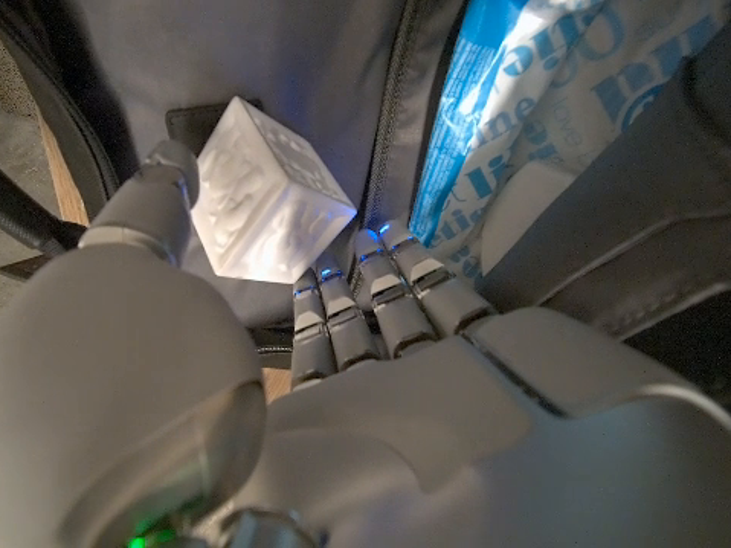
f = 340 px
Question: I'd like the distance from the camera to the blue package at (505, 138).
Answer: Approx. 17.1 centimetres

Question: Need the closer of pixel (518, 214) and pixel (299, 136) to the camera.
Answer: Pixel (299, 136)

